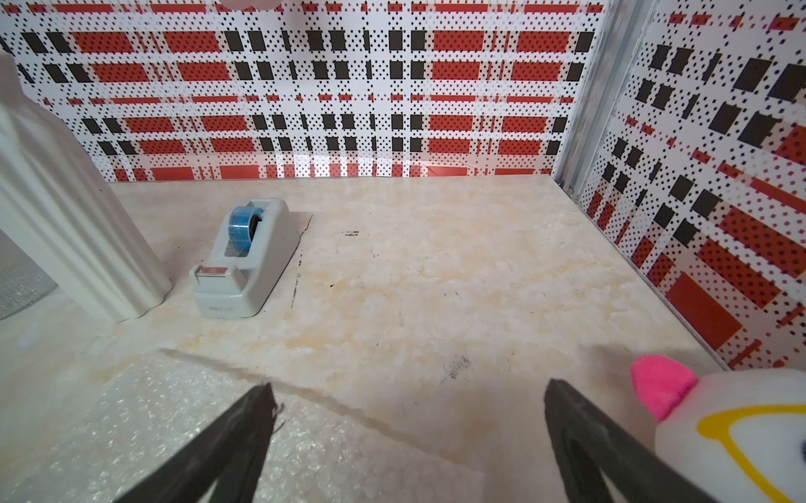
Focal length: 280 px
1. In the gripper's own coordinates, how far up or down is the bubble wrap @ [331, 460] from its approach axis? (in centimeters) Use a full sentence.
In gripper coordinates, the vertical correction needed to align with the bubble wrap @ [331, 460] is 9.8 centimeters down.
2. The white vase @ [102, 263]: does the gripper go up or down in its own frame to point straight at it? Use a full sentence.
In the gripper frame, the vertical direction toward the white vase @ [102, 263] is down.
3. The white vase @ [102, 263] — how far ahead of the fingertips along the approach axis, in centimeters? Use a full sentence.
Counting only the direction the gripper points, the white vase @ [102, 263] is ahead of the jaw tips by 12.9 centimeters.
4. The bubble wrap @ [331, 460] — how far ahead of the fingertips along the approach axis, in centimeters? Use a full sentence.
Counting only the direction the gripper points, the bubble wrap @ [331, 460] is ahead of the jaw tips by 3.7 centimeters.
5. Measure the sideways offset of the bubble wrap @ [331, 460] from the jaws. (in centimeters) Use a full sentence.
In the left-right direction, the bubble wrap @ [331, 460] is displaced from the claw by 4.6 centimeters left.
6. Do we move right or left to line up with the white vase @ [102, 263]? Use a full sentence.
Horizontally, the white vase @ [102, 263] is offset from the gripper to the left.
